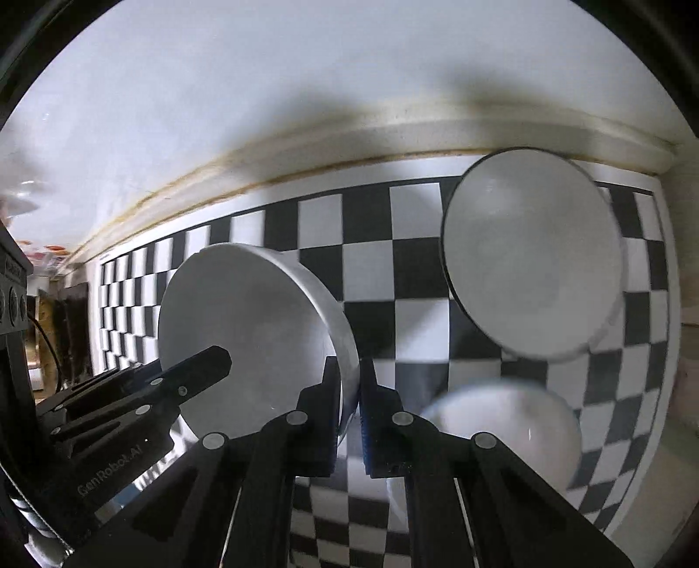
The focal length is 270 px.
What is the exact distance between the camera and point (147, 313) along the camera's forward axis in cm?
28.5

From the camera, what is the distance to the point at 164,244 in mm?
275

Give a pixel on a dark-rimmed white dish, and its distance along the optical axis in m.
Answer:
(533, 254), 0.149 m

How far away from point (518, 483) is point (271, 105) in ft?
0.718

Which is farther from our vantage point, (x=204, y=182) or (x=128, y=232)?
(x=128, y=232)

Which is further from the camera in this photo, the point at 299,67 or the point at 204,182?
the point at 204,182

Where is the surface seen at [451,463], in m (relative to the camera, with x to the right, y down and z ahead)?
(0.030, 0.050, 0.065)

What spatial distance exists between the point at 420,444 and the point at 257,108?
0.199m

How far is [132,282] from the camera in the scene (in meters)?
0.304

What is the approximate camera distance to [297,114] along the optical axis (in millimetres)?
150

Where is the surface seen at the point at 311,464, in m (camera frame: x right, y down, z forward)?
(-0.012, 0.049, 0.067)

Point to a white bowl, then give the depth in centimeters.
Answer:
[503,428], 15.7 centimeters

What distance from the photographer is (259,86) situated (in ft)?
0.388

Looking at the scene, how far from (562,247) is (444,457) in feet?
0.538

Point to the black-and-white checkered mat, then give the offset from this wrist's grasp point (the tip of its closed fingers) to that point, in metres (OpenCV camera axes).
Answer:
[393, 245], offset (0.029, -0.072, 0.058)

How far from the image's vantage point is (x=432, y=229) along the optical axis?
0.585 ft

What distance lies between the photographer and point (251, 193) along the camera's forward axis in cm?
22.8

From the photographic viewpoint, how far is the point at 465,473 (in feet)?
0.205

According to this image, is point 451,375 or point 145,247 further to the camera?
point 145,247

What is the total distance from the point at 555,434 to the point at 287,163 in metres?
0.302
